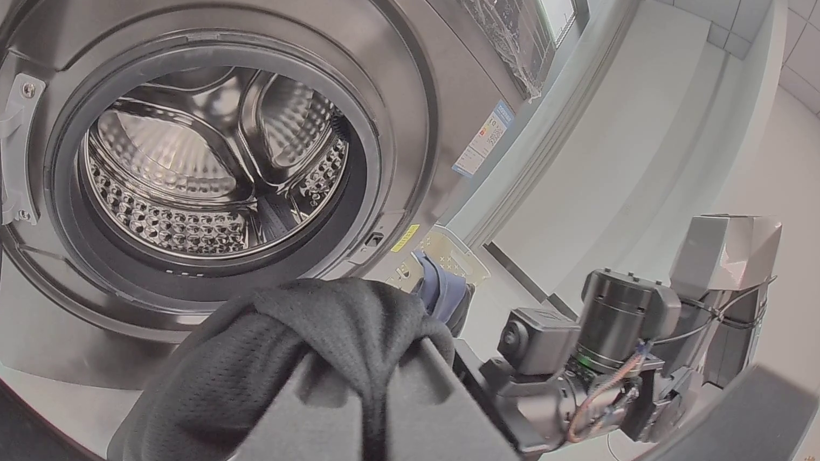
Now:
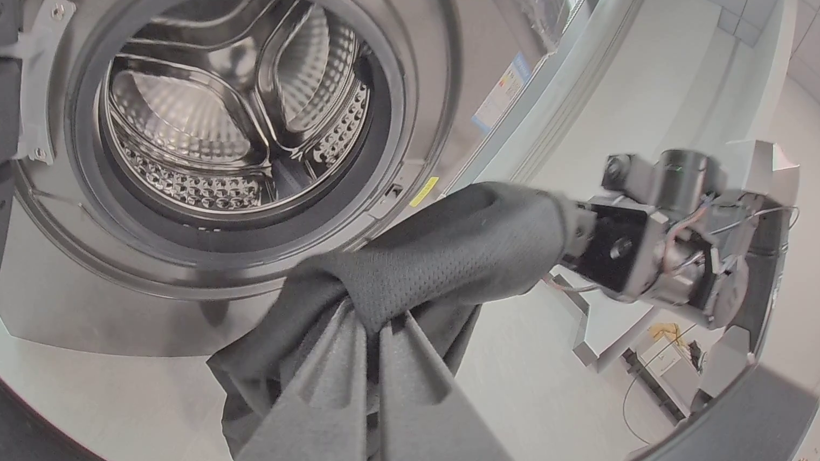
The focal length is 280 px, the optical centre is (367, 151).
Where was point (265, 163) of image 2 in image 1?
[251, 198]
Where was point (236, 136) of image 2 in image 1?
[222, 172]
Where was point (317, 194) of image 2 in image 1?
[299, 240]
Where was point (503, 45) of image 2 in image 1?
[482, 96]
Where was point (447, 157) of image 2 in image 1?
[427, 205]
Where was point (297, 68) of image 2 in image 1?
[282, 107]
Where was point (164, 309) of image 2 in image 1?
[151, 347]
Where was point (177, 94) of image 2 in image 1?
[162, 130]
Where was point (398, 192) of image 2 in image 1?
[378, 240]
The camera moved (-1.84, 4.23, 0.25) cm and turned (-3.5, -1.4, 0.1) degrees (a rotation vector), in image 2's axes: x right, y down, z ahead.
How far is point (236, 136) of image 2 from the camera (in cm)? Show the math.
Same point in image 1: (222, 172)
Lens distortion: too large to triangulate
Depth ≈ 53.0 cm
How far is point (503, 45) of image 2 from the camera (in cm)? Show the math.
Same point in image 1: (482, 96)
Lens distortion: too large to triangulate
Depth ≈ 29.7 cm
